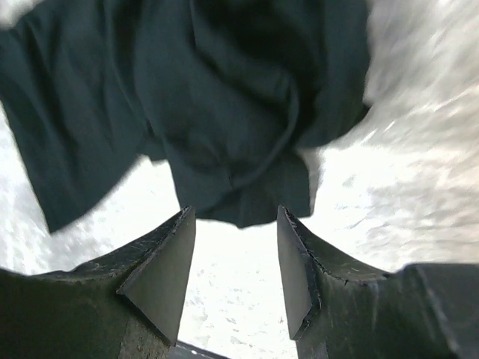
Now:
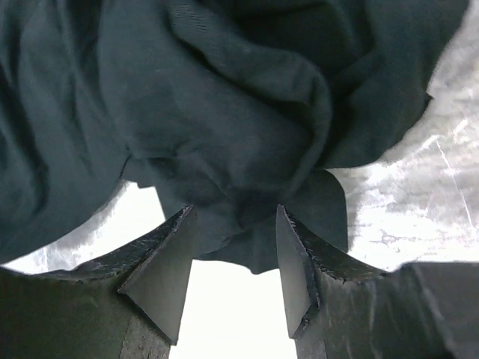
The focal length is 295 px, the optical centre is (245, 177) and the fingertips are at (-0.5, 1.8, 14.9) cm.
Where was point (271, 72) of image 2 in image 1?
[260, 79]
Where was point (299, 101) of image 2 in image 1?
[278, 101]
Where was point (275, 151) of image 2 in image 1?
[259, 135]
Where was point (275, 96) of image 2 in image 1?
[261, 96]
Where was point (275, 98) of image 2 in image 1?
[261, 97]
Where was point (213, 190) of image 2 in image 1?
[213, 161]
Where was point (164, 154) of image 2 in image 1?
[178, 134]
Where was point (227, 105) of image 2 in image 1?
[227, 100]
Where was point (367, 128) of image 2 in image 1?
[322, 122]
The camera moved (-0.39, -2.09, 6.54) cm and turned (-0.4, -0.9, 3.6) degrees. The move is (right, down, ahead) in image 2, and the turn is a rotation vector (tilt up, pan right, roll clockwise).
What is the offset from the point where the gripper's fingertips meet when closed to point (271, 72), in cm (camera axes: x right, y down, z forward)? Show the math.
Match in image 1: (260, 79)
Lens distortion: small
Corrected for the turn = (260, 79) rotated by (0.4, 0.9, -3.6) degrees = (258, 76)
Disparity in x = 258 - 271 = -13 px
Pixels from centre = 258 - 245 = 13 px
Depth = (focal length * move right - pixels from centre * move ahead) / disparity = (295 * (-0.39) - 13 * 6.54) / (-13) = (-115.05 - 85.02) / (-13) = -200.07 / (-13) = 15.4 cm
Right of the camera = (x - centre x) * depth / focal length = (271 - 245) * 15.4 / 295 = 1.4 cm
Down from the camera = (y - centre y) * depth / focal length = (72 - 177) * 15.4 / 295 = -5.5 cm
Offset = (right, down, depth) - fingertips = (1.4, -5.5, 15.4) - (-0.5, 1.8, 14.9) = (1.9, -7.3, 0.5) cm
Between the fingers? no
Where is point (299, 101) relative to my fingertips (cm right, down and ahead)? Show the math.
Match in image 1: (278, 101)
Lens distortion: small
Corrected for the turn = (278, 101) rotated by (0.4, 0.9, -3.6) degrees = (278, 97)
Disparity in x = 278 - 299 = -21 px
Pixels from centre = 278 - 245 = 33 px
Depth = (focal length * move right - pixels from centre * move ahead) / disparity = (295 * (-0.39) - 33 * 6.54) / (-21) = (-115.05 - 215.82) / (-21) = -330.87 / (-21) = 15.8 cm
Right of the camera = (x - centre x) * depth / focal length = (299 - 245) * 15.8 / 295 = 2.9 cm
Down from the camera = (y - centre y) * depth / focal length = (101 - 177) * 15.8 / 295 = -4.1 cm
Offset = (right, down, depth) - fingertips = (2.9, -4.1, 15.8) - (-0.5, 1.8, 14.9) = (3.4, -5.9, 0.9) cm
Between the fingers? no
